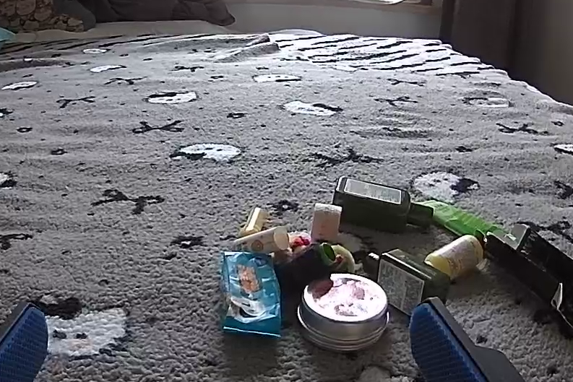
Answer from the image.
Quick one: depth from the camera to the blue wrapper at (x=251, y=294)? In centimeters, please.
about 33.4 cm
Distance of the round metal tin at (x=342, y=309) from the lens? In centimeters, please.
about 29.8 cm
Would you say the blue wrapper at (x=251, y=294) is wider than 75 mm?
no
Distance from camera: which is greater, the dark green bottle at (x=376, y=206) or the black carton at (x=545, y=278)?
the dark green bottle
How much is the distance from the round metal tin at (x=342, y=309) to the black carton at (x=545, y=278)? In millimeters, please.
about 182 mm
